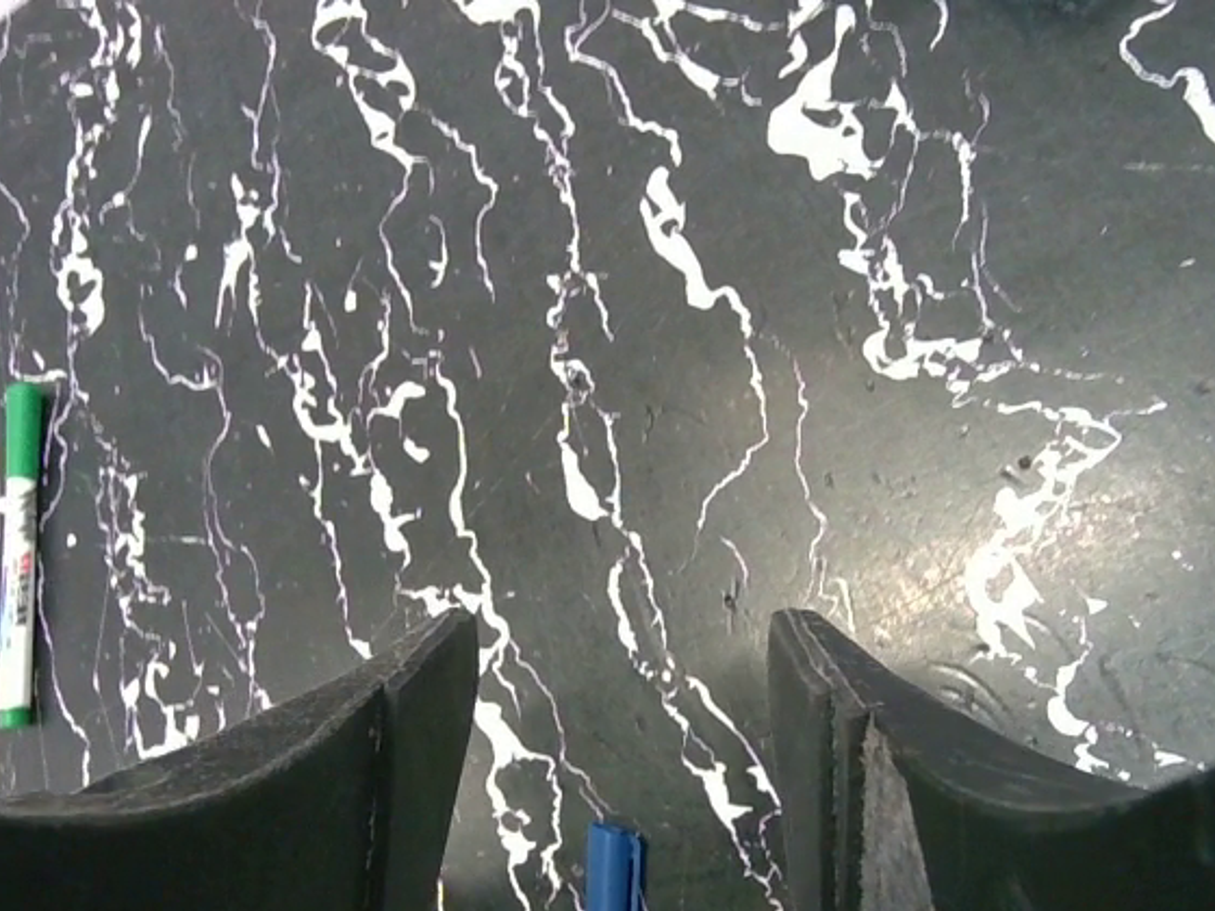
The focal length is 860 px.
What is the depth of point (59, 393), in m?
0.357
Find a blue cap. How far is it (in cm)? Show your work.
Pixel: (615, 847)
Endpoints: (586, 905), (640, 907)
Span in the image = √((640 - 586)² + (907 - 905)²) = 54 px
Physical span ≈ 1.5 cm
Depth = focal length × physical span / span in the image = 860 × 1.5 / 54 = 23.9 cm
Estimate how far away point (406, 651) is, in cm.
11.5
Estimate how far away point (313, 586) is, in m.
0.294
